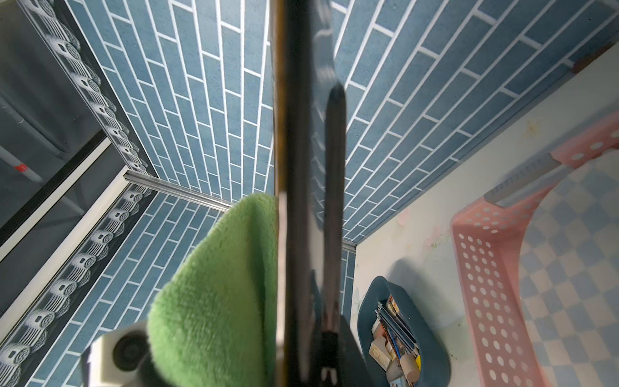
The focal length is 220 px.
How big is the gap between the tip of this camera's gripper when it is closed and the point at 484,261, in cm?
34.1

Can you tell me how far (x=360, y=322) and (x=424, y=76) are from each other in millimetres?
546

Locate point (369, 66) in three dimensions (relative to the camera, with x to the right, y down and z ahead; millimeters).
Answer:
(103, -225, 391)

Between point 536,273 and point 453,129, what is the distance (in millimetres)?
286

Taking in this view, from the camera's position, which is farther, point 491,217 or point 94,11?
point 94,11

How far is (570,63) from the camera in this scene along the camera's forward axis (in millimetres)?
326

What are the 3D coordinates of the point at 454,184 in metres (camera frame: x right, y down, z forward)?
(0.316, -0.033, 0.486)

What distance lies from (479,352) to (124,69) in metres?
0.784

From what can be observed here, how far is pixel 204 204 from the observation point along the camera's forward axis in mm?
859

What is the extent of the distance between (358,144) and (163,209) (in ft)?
2.405

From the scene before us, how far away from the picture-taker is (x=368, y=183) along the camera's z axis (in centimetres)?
63.5

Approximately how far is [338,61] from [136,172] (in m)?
0.819

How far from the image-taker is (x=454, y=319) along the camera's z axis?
1.274ft

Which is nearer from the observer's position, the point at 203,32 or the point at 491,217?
the point at 491,217

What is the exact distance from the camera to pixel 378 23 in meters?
0.339

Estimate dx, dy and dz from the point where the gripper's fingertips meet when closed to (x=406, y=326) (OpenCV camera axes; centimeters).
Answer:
(19.5, 19.4, 35.8)

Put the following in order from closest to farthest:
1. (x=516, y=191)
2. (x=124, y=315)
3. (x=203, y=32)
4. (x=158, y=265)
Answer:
(x=516, y=191)
(x=203, y=32)
(x=124, y=315)
(x=158, y=265)

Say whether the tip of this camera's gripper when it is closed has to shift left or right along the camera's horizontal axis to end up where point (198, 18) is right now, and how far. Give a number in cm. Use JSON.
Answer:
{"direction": "left", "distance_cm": 20.0}

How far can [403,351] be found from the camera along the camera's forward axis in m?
0.439

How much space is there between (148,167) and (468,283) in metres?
0.953

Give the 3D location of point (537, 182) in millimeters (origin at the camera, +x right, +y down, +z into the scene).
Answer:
(274, -21, 264)

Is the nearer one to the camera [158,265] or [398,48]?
[398,48]

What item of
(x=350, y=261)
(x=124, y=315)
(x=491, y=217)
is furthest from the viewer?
(x=350, y=261)

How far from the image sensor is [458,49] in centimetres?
34.4

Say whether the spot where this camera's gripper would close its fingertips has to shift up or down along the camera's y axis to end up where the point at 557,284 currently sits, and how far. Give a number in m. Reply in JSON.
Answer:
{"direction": "down", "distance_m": 0.043}

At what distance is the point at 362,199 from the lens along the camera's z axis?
70.2cm

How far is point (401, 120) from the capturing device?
46.3cm
